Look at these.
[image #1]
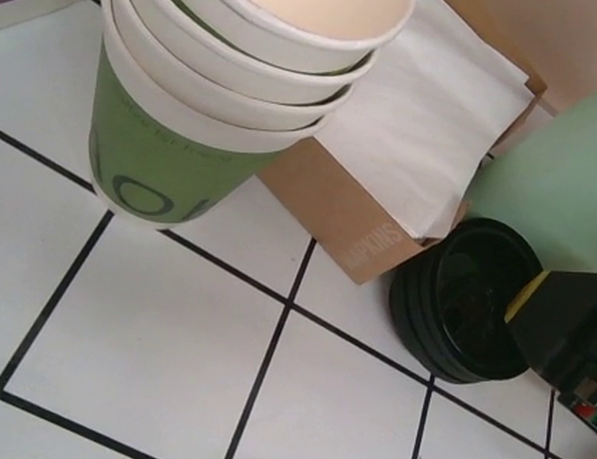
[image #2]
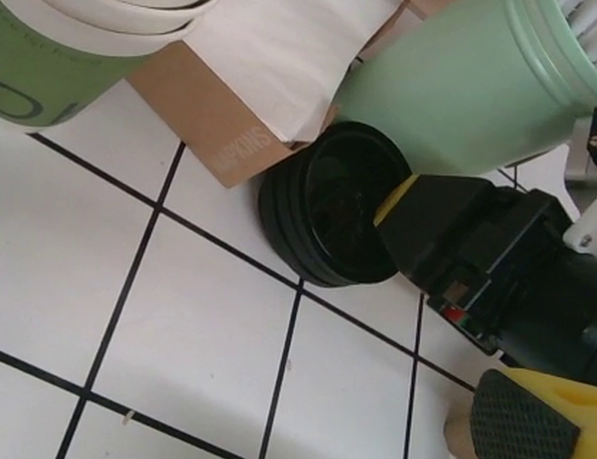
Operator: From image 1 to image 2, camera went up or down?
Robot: down
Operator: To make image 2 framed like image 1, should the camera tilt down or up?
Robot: up
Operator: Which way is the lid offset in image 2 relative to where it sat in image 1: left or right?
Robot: left
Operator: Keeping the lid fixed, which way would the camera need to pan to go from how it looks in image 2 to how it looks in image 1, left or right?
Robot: left
